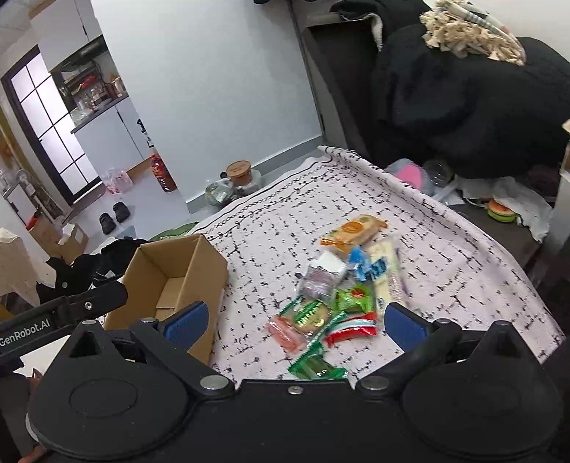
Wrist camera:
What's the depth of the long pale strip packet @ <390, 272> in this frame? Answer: Around 33.2 cm.
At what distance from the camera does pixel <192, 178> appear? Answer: Around 148.6 cm.
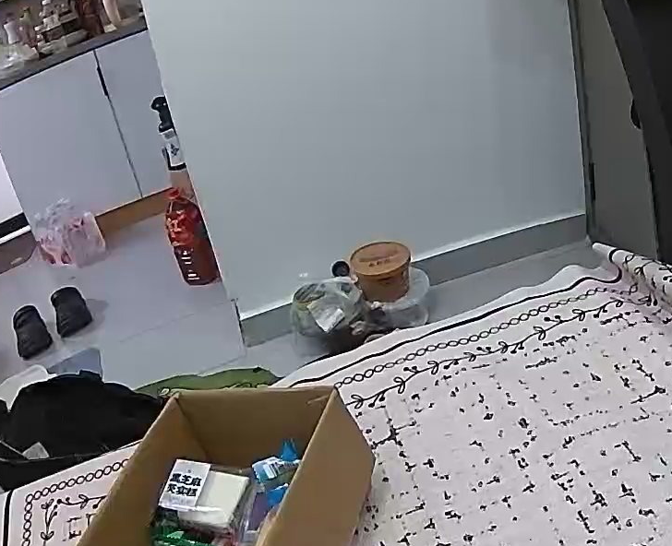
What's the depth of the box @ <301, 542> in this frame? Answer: Around 40.9 cm.
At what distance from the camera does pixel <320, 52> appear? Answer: Around 147.7 cm.
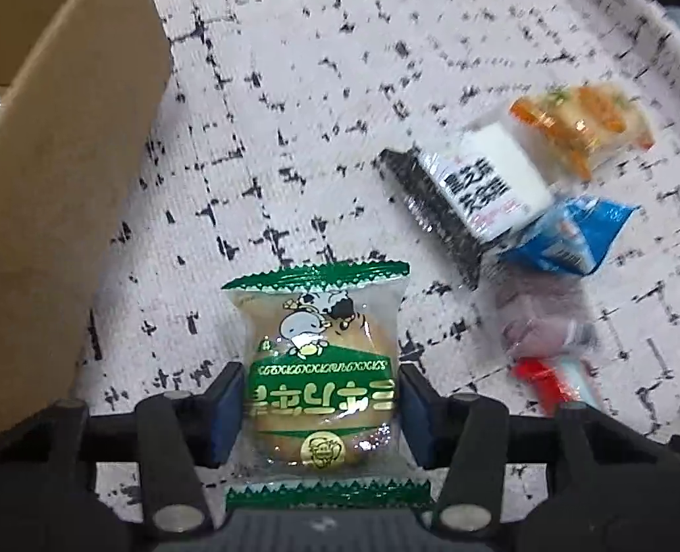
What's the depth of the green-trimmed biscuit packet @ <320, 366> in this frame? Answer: Around 12.9 cm.
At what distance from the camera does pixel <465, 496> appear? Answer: Around 6.7 cm.
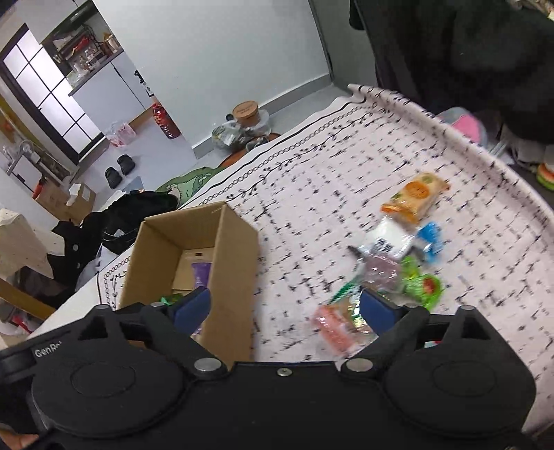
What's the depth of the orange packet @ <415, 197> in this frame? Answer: Around 27.7 cm.
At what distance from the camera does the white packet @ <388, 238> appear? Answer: Around 28.6 cm.
